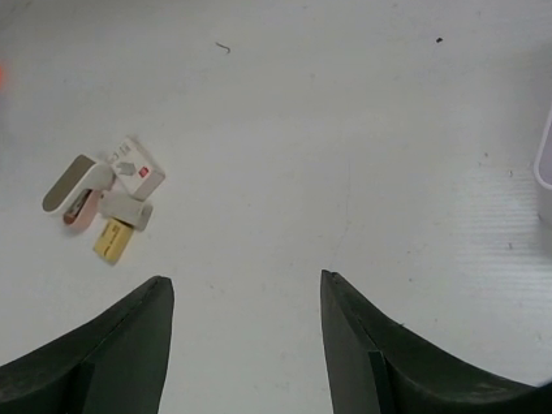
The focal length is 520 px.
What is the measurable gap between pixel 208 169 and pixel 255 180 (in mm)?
46

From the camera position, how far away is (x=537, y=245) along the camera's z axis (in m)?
0.293

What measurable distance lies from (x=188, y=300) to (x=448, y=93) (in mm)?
237

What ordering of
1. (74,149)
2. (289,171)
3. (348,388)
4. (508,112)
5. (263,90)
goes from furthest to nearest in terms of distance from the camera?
1. (74,149)
2. (263,90)
3. (289,171)
4. (508,112)
5. (348,388)

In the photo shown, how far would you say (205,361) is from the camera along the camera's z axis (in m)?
0.367

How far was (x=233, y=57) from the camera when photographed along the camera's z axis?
44.1 cm

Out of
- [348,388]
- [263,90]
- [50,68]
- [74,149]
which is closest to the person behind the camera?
[348,388]

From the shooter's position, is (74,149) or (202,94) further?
(74,149)

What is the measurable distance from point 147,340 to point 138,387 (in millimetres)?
11

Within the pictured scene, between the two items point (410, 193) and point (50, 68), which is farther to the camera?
point (50, 68)

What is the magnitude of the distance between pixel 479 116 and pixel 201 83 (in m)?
0.233

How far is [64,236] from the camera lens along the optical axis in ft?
1.548

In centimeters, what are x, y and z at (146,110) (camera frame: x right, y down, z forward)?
(-11.9, -8.9, 47.0)

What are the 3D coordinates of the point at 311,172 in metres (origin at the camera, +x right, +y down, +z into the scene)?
(0.026, -0.025, 0.373)

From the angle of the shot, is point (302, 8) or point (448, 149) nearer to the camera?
point (448, 149)

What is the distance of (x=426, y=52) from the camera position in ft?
1.180

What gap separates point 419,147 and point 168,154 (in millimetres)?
212

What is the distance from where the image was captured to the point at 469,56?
0.345 meters

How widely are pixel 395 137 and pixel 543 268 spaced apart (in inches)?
4.89

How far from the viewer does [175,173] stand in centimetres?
43.2

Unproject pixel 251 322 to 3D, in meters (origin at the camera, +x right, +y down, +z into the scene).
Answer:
(-0.017, 0.081, 0.360)

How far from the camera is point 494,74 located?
13.13 inches

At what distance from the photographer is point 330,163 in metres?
0.368
